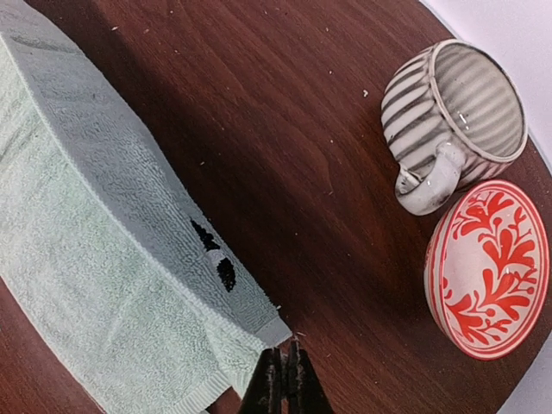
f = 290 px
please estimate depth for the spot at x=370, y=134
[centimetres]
The camera is 20.8 centimetres from the spot at x=370, y=134.
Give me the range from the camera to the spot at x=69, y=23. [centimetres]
Roughly 19.3 centimetres.
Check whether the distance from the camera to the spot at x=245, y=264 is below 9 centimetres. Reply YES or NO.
NO.
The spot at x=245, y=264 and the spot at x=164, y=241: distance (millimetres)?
Somewhere around 64 millimetres.
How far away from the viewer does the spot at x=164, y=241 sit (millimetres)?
That's 132 millimetres.
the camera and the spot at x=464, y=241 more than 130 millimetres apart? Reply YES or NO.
YES.
